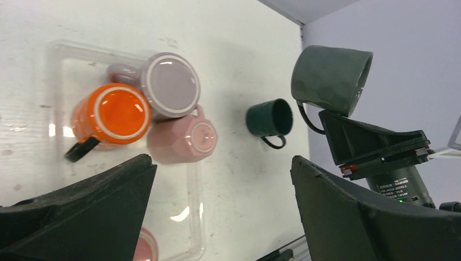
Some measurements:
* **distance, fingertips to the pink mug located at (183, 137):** 0.207 meters.
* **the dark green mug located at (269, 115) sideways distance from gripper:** Right: 0.094 meters.
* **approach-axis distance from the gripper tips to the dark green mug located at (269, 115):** 0.287 meters.
